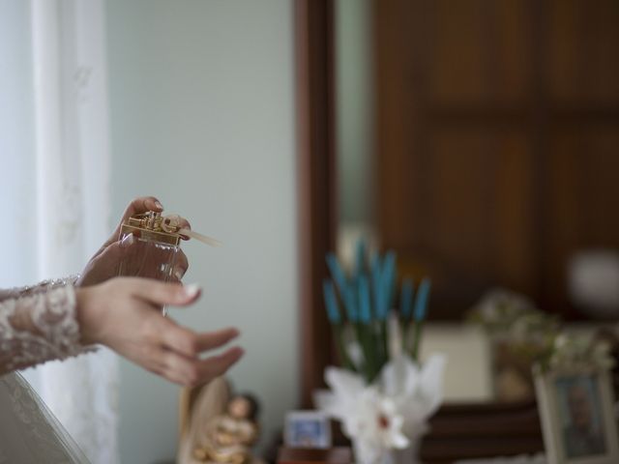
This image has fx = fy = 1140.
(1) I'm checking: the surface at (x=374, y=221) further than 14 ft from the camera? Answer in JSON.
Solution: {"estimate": false}
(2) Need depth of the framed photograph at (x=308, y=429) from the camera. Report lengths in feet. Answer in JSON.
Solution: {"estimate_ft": 5.7}
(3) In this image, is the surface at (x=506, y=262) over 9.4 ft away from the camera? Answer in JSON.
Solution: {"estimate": false}
